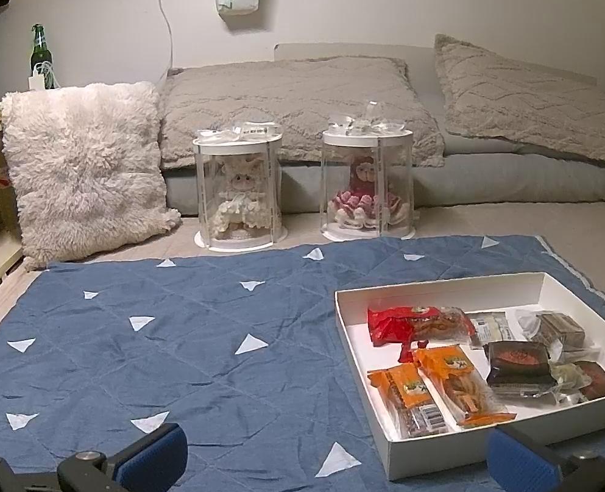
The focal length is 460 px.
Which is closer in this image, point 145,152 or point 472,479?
point 472,479

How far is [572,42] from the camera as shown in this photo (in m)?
1.35

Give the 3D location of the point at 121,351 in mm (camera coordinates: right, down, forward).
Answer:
(-234, 127, 540)

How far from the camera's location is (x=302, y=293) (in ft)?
2.22

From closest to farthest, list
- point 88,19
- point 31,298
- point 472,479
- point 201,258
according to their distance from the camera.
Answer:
point 472,479, point 31,298, point 201,258, point 88,19

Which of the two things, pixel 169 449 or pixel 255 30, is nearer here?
pixel 169 449

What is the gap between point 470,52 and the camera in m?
1.30

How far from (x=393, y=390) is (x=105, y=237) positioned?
2.195 feet

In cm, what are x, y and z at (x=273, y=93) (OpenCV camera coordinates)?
(-7.9, -39.6, 113.4)

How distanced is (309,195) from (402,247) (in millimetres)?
346

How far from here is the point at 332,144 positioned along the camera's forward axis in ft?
2.89

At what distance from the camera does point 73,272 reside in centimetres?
74.9

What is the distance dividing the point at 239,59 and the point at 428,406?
1219mm

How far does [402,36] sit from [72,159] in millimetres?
1046

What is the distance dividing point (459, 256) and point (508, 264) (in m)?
0.09

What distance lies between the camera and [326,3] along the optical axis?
50.12 inches

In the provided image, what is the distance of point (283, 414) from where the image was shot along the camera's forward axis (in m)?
0.44

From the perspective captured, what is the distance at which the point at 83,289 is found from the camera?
0.69 meters

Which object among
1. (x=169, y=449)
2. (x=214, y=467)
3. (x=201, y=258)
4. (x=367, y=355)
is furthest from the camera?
(x=201, y=258)

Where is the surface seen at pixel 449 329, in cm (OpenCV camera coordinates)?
(18.2, 10.1, 53.9)

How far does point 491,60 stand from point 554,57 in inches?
13.39

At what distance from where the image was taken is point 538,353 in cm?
44.7

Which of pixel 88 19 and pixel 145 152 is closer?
pixel 145 152
